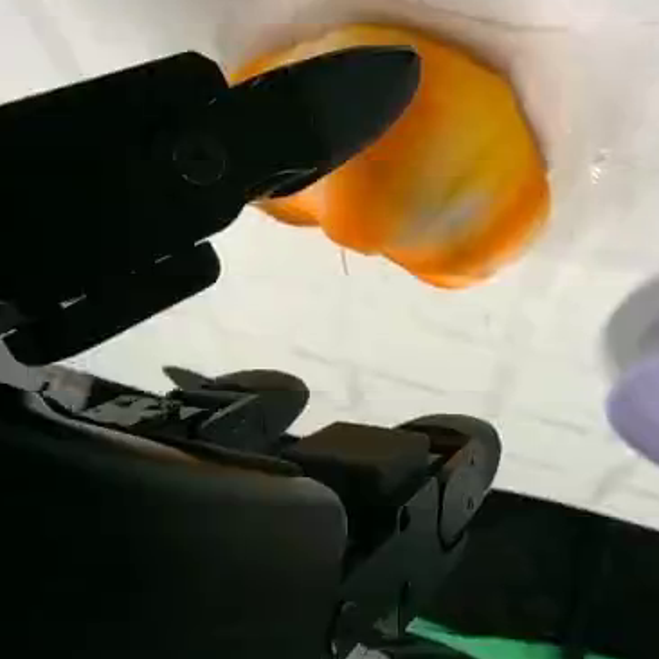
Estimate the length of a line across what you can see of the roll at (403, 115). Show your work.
True span: about 5.9 cm
Edges: (347, 248), (438, 34)
Span in the image = sqrt((438 - 347)^2 + (248 - 34)^2) = 233 px
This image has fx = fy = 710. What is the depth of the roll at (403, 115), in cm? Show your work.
Depth = focal length * true span / span in the image = 710 * 5.9 / 233 = 18.0 cm
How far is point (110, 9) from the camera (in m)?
0.204
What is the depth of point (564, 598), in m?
0.774
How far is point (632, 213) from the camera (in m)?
0.217
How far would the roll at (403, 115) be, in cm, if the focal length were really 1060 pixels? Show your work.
Depth = focal length * true span / span in the image = 1060 * 5.9 / 233 = 26.8 cm
